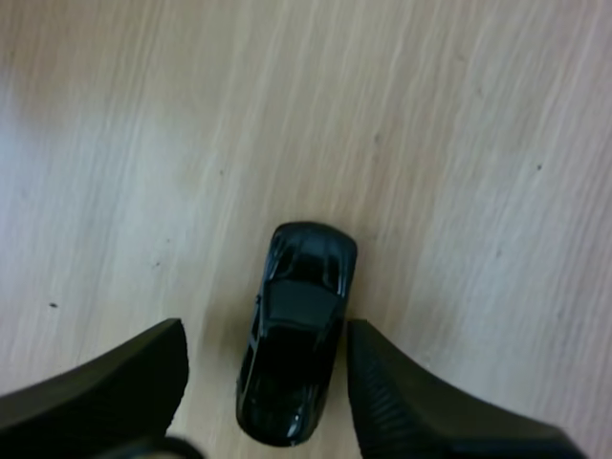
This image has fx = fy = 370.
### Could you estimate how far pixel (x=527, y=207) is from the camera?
0.120 m.

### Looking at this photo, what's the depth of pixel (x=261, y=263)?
0.129 m.

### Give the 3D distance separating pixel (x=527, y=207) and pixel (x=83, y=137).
0.155 m.

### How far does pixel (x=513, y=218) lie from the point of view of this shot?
0.120 m.

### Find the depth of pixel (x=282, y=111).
0.126 m.

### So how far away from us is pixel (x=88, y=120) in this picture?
0.132 m.

